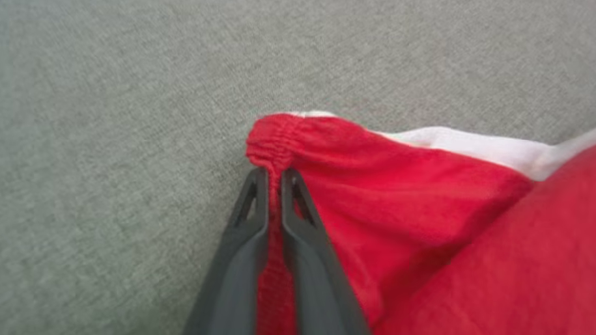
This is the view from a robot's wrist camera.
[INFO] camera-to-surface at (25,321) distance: 9.5 cm
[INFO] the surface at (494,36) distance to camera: 19.2 cm
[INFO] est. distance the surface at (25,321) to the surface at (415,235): 13.2 cm
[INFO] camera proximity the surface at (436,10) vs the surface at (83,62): the surface at (83,62)
